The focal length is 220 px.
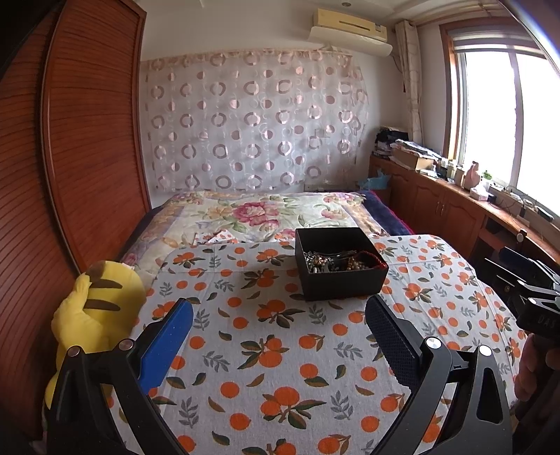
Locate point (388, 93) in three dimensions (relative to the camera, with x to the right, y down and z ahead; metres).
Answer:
(1.223, -1.626, 1.794)

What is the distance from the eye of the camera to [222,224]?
1.117 meters

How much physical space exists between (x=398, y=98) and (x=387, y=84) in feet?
0.692

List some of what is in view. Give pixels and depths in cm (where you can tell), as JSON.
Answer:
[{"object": "whole yellow striped plush toy", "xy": [96, 312]}, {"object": "orange-printed white cloth", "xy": [266, 336], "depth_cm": 26.1}, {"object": "square black cardboard box", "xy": [341, 282], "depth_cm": 29.6}]

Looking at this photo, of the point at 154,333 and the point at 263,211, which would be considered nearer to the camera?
the point at 154,333

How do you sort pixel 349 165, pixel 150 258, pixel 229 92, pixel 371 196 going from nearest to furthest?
pixel 150 258 → pixel 371 196 → pixel 229 92 → pixel 349 165

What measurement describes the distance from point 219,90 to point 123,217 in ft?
4.983

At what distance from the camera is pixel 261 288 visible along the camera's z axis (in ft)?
1.115

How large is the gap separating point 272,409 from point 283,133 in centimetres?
215.6

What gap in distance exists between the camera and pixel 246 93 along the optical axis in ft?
5.588

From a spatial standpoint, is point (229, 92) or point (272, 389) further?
point (229, 92)

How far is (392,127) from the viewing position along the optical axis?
1855 millimetres

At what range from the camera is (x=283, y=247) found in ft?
1.451

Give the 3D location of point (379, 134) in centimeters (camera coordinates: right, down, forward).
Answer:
(109.6, -114.3, 198.5)

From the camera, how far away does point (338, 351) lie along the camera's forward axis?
0.782 feet

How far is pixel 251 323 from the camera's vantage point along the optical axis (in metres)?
0.279

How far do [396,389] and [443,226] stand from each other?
5.047 feet

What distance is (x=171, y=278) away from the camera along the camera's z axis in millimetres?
350
